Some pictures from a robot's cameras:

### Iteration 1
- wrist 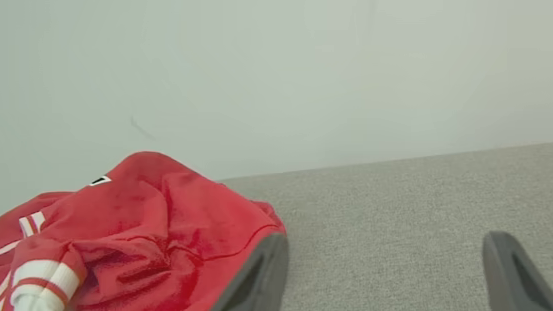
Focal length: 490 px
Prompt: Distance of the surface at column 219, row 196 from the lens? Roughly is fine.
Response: approx. 14 in

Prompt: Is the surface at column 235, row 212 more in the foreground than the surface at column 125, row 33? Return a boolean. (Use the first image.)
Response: true


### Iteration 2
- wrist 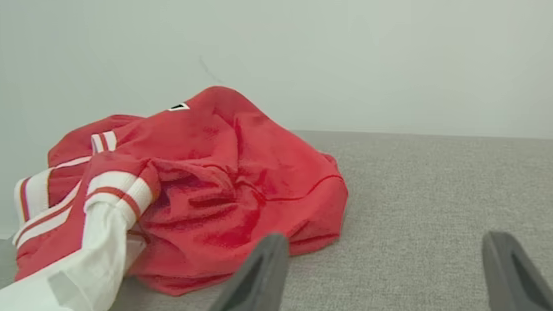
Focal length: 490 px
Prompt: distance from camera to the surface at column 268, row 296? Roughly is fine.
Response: approx. 4 in

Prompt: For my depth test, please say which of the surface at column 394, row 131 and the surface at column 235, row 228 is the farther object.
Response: the surface at column 394, row 131

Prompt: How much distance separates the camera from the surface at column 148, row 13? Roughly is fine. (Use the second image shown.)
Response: approx. 29 in

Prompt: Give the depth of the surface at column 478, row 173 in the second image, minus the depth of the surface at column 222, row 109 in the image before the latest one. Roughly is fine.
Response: -13 in

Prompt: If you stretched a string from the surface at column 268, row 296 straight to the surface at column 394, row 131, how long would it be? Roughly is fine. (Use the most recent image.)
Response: approx. 24 in

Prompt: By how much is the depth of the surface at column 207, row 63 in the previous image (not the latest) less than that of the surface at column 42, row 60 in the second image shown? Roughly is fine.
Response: 5 in

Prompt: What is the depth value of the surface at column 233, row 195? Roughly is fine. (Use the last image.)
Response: approx. 12 in

